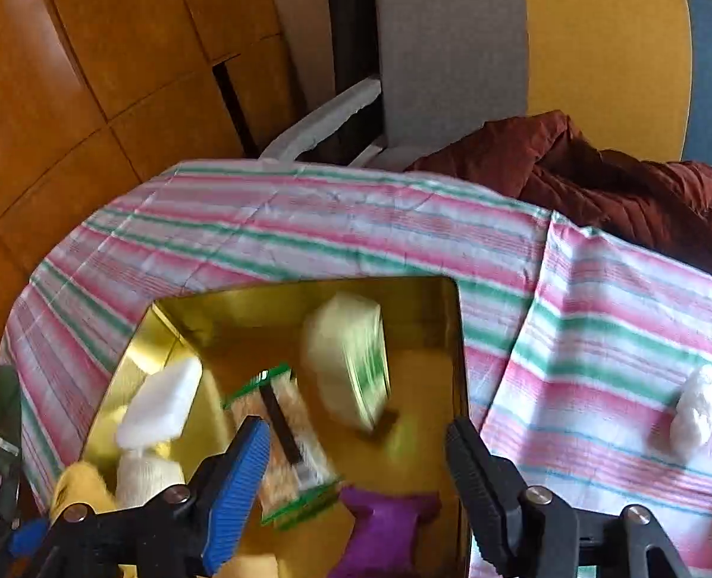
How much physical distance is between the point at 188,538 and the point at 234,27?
132.3cm

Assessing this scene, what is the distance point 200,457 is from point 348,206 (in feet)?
1.024

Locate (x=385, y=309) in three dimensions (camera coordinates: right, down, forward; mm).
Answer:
(23, 16, 282)

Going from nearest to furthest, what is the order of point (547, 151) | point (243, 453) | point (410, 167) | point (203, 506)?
point (203, 506) → point (243, 453) → point (547, 151) → point (410, 167)

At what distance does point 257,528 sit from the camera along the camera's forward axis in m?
0.203

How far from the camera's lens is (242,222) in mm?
464

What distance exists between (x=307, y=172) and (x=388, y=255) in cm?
23.6

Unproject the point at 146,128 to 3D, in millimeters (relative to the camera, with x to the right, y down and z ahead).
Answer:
(-567, -455, 814)

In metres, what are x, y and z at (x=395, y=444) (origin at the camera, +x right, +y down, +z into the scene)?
(0.026, 0.103, 0.227)

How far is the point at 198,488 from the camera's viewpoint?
7.4cm

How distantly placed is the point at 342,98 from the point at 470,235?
2.043 feet

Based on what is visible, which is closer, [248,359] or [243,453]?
[243,453]

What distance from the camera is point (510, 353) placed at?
253mm

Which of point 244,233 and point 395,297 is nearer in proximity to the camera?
point 395,297

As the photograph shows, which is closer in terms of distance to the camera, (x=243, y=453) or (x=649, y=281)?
(x=243, y=453)

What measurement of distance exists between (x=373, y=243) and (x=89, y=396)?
360mm

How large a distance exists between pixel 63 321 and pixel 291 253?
0.394 m

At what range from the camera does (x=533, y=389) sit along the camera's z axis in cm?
23.6

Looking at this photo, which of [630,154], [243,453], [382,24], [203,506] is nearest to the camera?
[203,506]

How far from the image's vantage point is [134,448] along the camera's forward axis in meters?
0.212

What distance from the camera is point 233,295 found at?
0.983 feet

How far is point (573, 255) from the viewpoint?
31.8cm

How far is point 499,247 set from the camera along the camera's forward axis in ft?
1.083
